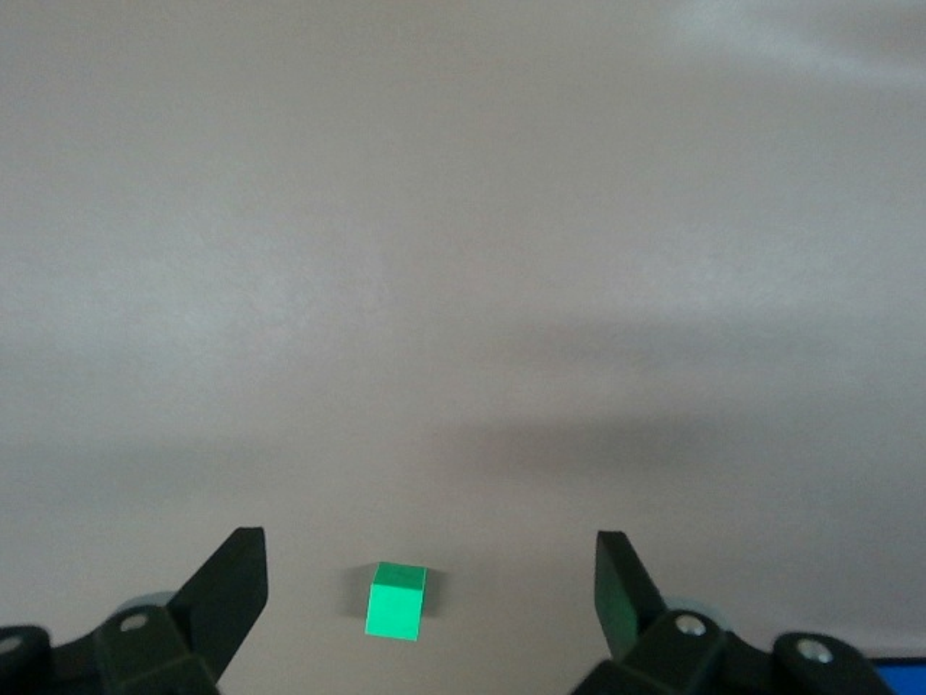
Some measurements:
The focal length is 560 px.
Work out how far the green cube at (397, 592) is from the camera's viewpoint. Give it in cm. Tell me briefly.
Answer:
Depth: 36.5 centimetres.
I'm curious how wide the green cube at (397, 592) is. Give it in cm. Answer in a sentence.
Answer:
That'd be about 3.5 centimetres.
